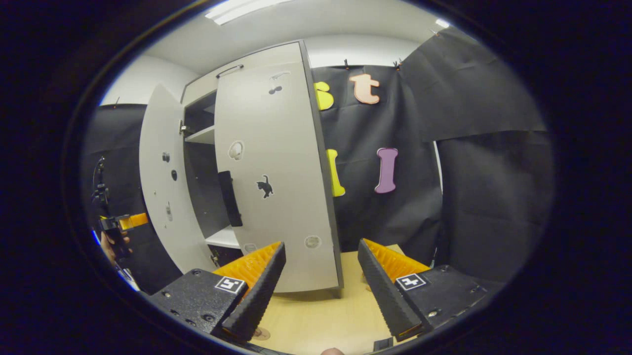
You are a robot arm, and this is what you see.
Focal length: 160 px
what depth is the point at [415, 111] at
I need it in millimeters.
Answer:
786 millimeters
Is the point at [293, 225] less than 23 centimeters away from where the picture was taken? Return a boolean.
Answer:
false
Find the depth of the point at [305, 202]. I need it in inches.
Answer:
15.3 inches
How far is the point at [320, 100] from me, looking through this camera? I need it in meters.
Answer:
0.869 meters
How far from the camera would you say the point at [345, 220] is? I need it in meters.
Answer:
0.950 meters
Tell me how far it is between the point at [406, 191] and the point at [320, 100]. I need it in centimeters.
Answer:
82.7 centimeters
